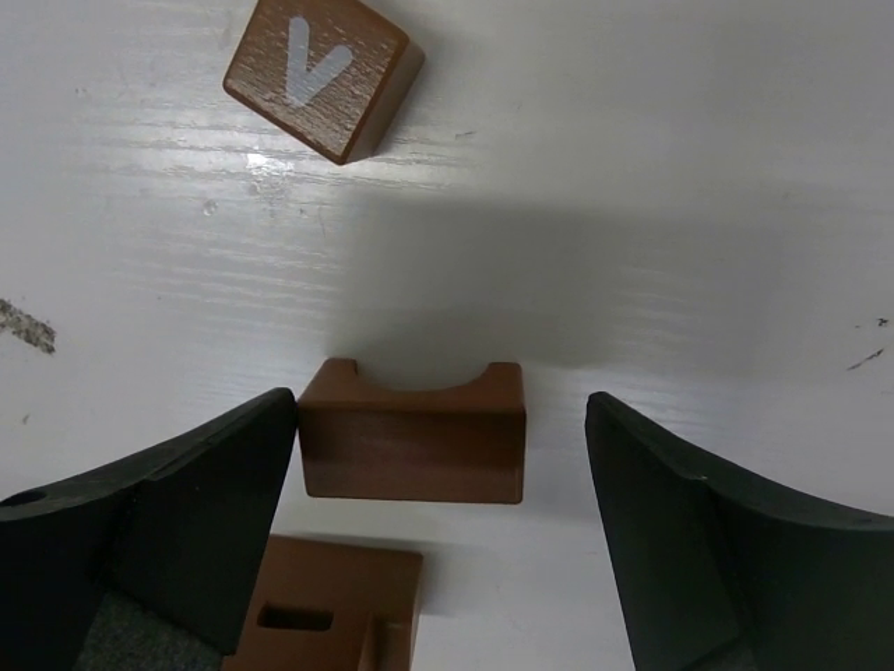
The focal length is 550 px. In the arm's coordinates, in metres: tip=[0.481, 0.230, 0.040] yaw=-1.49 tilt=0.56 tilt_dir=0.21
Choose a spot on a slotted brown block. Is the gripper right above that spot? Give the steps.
Slotted brown block: at (328, 608)
Spot straight below the gripper: (437, 401)
Error right in the picture ≈ -0.033 m
Error up in the picture ≈ -0.067 m
Picture right, in the arm's axes = (cos(yaw), sin(yaw)) = (cos(-1.49), sin(-1.49)) = (0.081, -0.997)
Picture up, in the arm's axes = (-sin(yaw), cos(yaw)) = (0.997, 0.081)
Move = error right × picture right + error up × picture up = -0.033 × (0.081, -0.997) + (-0.067) × (0.997, 0.081) = (-0.069, 0.027) m
New position = tip + move = (0.481, 0.230) + (-0.069, 0.027) = (0.412, 0.257) m
Distance to move = √((-0.069)² + 0.027²) = 0.074 m
Lined up (within 0.02 m)? 0.074 ≥ 0.02, so no
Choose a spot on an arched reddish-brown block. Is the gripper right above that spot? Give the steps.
Arched reddish-brown block: at (412, 431)
Spot straight below the gripper: (437, 401)
Error right in the picture ≈ -0.005 m
Error up in the picture ≈ -0.002 m
Picture right, in the arm's axes = (cos(yaw), sin(yaw)) = (cos(-1.49), sin(-1.49)) = (0.081, -0.997)
Picture up, in the arm's axes = (-sin(yaw), cos(yaw)) = (0.997, 0.081)
Move = error right × picture right + error up × picture up = -0.005 × (0.081, -0.997) + (-0.002) × (0.997, 0.081) = (-0.002, 0.005) m
New position = tip + move = (0.481, 0.230) + (-0.002, 0.005) = (0.479, 0.235) m
Distance to move = √((-0.002)² + 0.005²) = 0.005 m
Lined up (within 0.02 m)? 0.005 < 0.02, so yes
